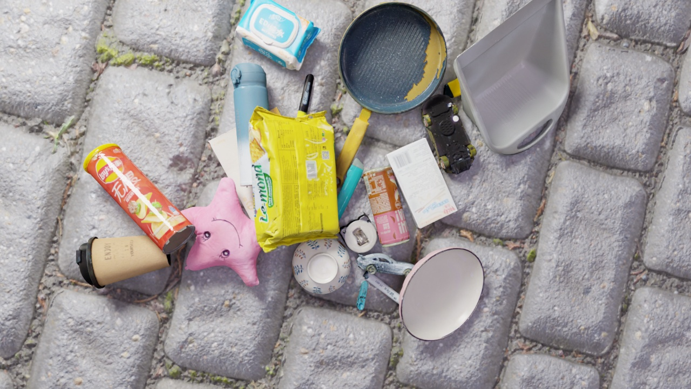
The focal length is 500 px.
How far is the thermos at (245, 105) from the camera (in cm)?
89.8
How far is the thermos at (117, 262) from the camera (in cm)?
88.5
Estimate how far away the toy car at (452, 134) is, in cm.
95.4
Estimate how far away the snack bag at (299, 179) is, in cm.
87.5
